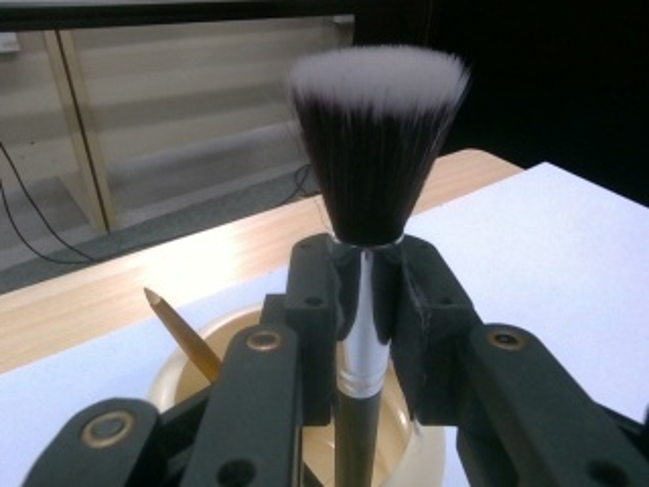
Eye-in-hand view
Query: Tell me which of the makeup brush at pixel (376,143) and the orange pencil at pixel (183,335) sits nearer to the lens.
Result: The makeup brush
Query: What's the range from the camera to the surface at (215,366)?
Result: 142 millimetres
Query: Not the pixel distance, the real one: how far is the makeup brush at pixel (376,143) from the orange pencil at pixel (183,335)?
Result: 91 millimetres
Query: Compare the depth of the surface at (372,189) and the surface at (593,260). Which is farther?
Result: The surface at (593,260)
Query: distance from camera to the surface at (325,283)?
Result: 85 millimetres
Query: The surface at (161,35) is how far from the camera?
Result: 1220 millimetres
